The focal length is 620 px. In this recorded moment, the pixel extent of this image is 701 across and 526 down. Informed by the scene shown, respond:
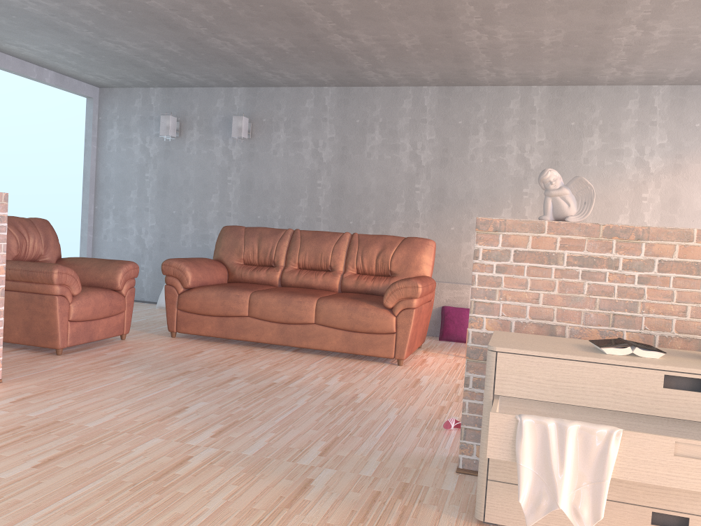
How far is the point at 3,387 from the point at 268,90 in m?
4.29

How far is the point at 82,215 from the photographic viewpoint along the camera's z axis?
729 cm

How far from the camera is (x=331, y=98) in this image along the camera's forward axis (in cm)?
649

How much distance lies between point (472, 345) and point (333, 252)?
3.02 metres

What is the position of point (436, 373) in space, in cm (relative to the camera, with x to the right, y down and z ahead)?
(61, 79, 441)

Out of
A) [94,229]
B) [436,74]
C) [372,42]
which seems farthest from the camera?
[94,229]

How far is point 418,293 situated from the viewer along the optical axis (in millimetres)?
4515

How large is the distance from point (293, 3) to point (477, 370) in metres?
2.86

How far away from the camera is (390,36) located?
15.5 feet

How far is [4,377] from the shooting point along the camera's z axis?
358 cm

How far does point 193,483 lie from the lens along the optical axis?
2.29 meters

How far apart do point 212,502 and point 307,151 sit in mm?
4871

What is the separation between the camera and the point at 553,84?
5.81 metres

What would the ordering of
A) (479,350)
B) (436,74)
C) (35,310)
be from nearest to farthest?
(479,350) → (35,310) → (436,74)

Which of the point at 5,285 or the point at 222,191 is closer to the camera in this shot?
the point at 5,285

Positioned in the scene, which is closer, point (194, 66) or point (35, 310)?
point (35, 310)

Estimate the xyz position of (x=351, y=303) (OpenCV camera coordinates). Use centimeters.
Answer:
(1, 31, 468)

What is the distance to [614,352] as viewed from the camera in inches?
80.6

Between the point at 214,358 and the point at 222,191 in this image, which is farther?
the point at 222,191

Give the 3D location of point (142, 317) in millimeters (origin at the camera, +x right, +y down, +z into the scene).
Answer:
(-2035, 538, 6072)

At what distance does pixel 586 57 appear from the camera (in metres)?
4.92

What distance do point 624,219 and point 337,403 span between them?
364 centimetres

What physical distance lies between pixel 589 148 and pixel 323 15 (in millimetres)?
2896
